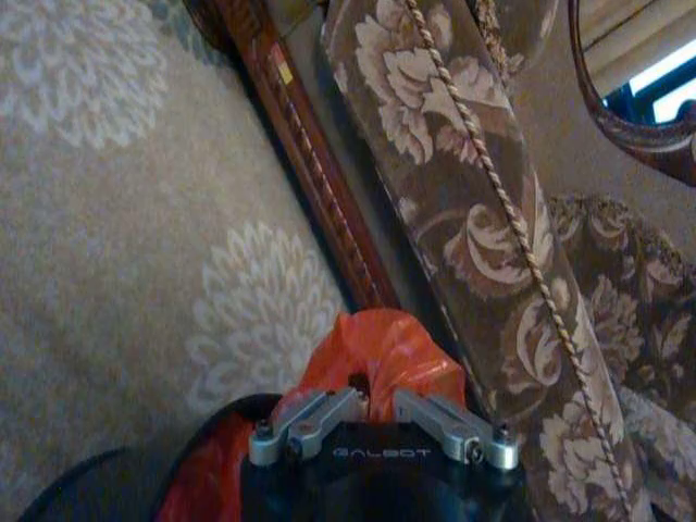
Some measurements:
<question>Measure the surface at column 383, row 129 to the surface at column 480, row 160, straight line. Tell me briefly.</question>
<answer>That's roughly 6.1 inches.</answer>
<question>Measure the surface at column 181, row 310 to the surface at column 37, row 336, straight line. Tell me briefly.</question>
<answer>That's roughly 6.6 inches.</answer>
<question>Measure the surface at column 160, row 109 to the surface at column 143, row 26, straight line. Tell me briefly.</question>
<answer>That's roughly 4.8 inches.</answer>
